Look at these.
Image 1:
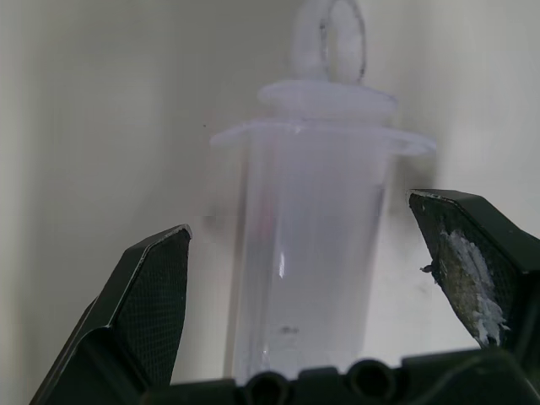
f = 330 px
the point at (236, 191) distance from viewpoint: 11.1 cm
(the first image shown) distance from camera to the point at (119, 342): 6.1 cm
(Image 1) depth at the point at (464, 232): 7.3 cm
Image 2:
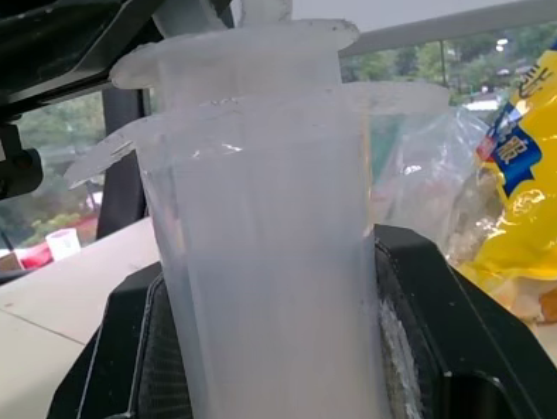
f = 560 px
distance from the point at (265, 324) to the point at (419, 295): 2.1 cm
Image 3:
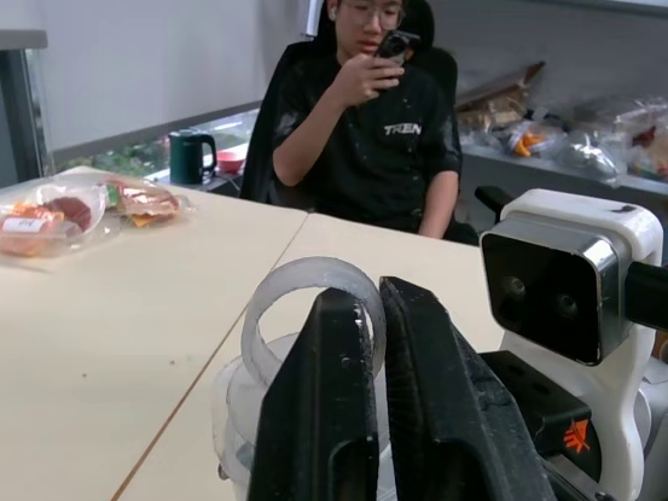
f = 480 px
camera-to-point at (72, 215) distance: 52.2 cm
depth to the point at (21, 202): 50.8 cm
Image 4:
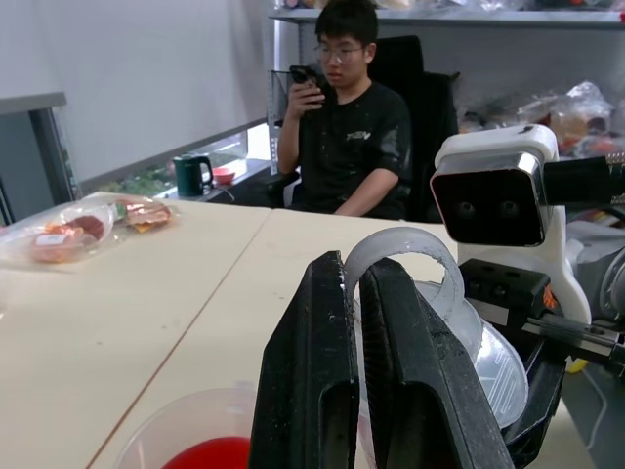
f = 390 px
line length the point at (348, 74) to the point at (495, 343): 106.7 cm
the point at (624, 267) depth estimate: 23.2 cm
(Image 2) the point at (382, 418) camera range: 8.5 cm
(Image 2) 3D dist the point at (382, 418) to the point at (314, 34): 5.7 cm
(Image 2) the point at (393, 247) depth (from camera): 8.3 cm
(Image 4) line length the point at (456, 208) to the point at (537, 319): 5.6 cm
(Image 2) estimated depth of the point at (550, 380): 6.5 cm
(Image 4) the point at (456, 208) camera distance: 17.1 cm
